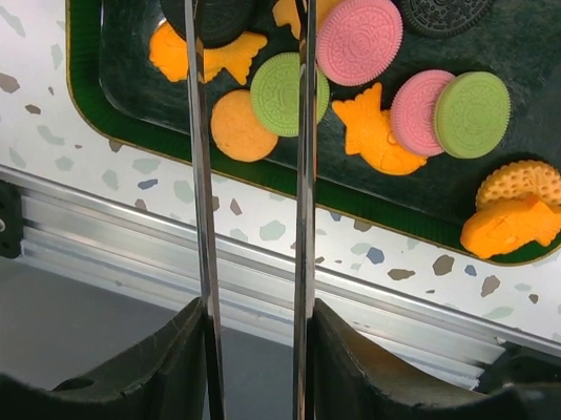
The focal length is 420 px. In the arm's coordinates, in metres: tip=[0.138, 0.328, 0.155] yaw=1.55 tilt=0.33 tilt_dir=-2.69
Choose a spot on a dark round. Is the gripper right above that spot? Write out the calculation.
Dark round: pixel (433, 18)
Going straight down, the gripper lands at: (295, 166)
Offset right in the picture ~ 0.064 m
Offset up in the picture ~ 0.085 m
Picture right, in the arm's axes = (cos(yaw), sin(yaw)) = (cos(1.55), sin(1.55)) = (0.021, 1.000)
Picture up, in the arm's axes = (-sin(yaw), cos(yaw)) = (-1.000, 0.021)
Move = offset right * picture right + offset up * picture up = 0.064 * (0.021, 1.000) + 0.085 * (-1.000, 0.021) = (-0.084, 0.066) m
Target = tip + move = (0.138, 0.328) + (-0.084, 0.066) = (0.054, 0.394) m
Length of the move = sqrt((-0.084)**2 + 0.066**2) = 0.107 m
Lined up (within 0.02 m)? 0.107 >= 0.02, so no
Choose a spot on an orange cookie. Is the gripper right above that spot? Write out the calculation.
Orange cookie: pixel (241, 137)
Going straight down, the gripper lands at: (295, 166)
Offset right in the picture ~ -0.033 m
Offset up in the picture ~ 0.020 m
Picture right, in the arm's axes = (cos(yaw), sin(yaw)) = (cos(1.55), sin(1.55)) = (0.021, 1.000)
Picture up, in the arm's axes = (-sin(yaw), cos(yaw)) = (-1.000, 0.021)
Move = offset right * picture right + offset up * picture up = -0.033 * (0.021, 1.000) + 0.020 * (-1.000, 0.021) = (-0.021, -0.033) m
Target = tip + move = (0.138, 0.328) + (-0.021, -0.033) = (0.117, 0.295) m
Length of the move = sqrt((-0.021)**2 + (-0.033)**2) = 0.039 m
Lined up (within 0.02 m)? 0.039 >= 0.02, so no
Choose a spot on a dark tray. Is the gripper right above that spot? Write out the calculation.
Dark tray: pixel (533, 42)
Going straight down, the gripper lands at: (295, 166)
Offset right in the picture ~ 0.118 m
Offset up in the picture ~ 0.074 m
Picture right, in the arm's axes = (cos(yaw), sin(yaw)) = (cos(1.55), sin(1.55)) = (0.021, 1.000)
Picture up, in the arm's axes = (-sin(yaw), cos(yaw)) = (-1.000, 0.021)
Move = offset right * picture right + offset up * picture up = 0.118 * (0.021, 1.000) + 0.074 * (-1.000, 0.021) = (-0.072, 0.120) m
Target = tip + move = (0.138, 0.328) + (-0.072, 0.120) = (0.066, 0.448) m
Length of the move = sqrt((-0.072)**2 + 0.120**2) = 0.140 m
Lined up (within 0.02 m)? 0.140 >= 0.02, so no
